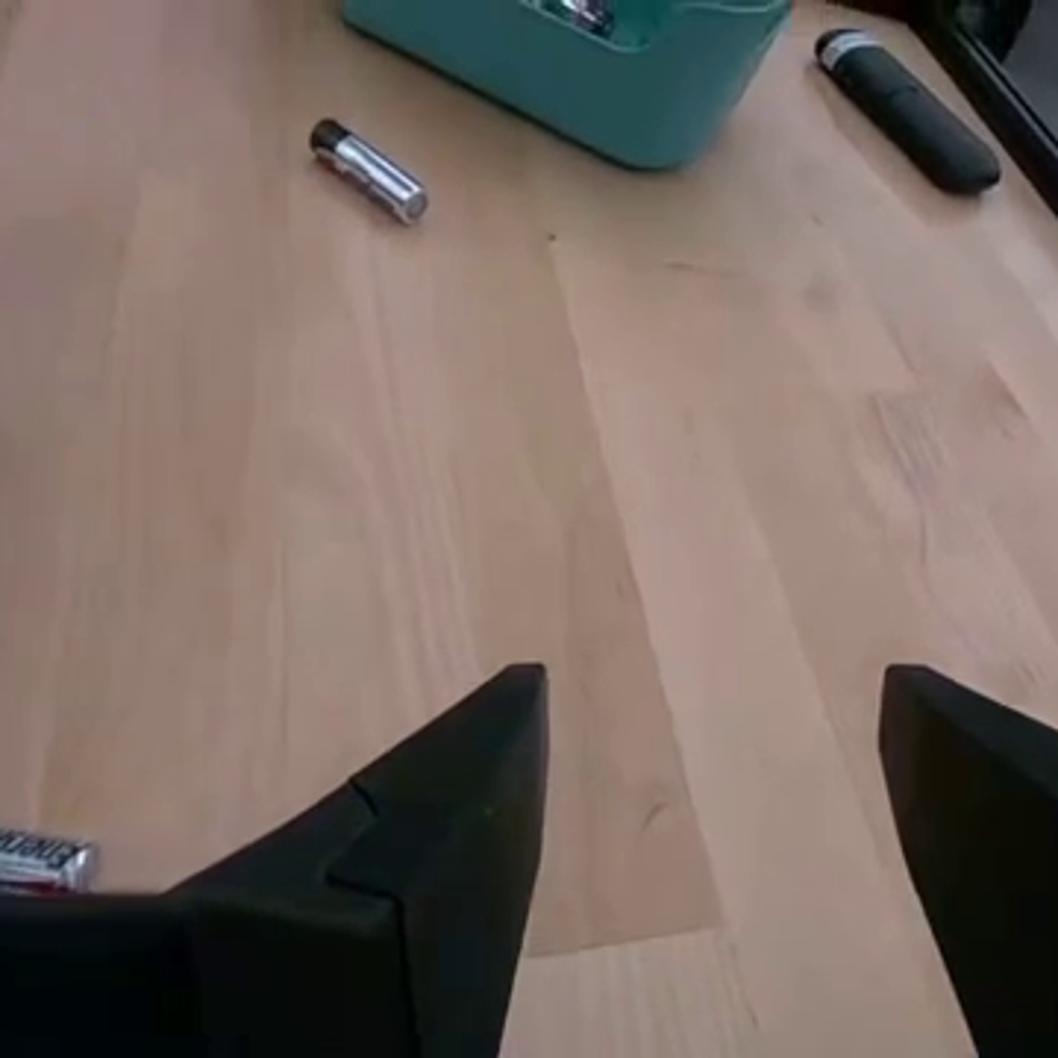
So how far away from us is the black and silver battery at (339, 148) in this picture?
338 mm
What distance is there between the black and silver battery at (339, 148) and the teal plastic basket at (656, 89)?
125 mm
